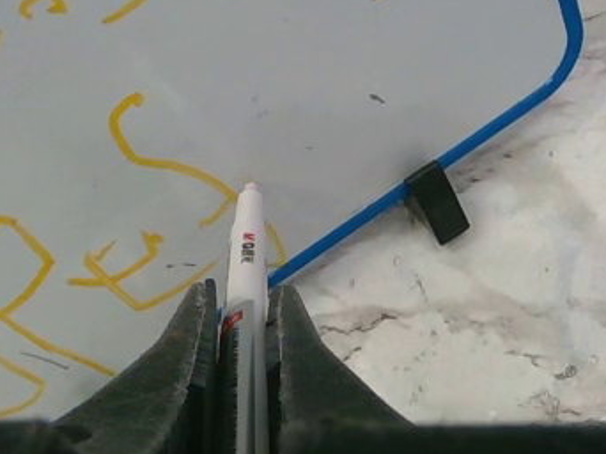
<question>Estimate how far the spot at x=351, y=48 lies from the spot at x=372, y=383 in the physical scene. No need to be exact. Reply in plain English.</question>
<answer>About 0.12 m, straight-line.</answer>
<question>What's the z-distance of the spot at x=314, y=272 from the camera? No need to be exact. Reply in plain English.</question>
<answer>The depth is 0.27 m.</answer>
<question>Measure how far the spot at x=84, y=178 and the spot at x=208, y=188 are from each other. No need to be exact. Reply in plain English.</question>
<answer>Close to 0.04 m.</answer>
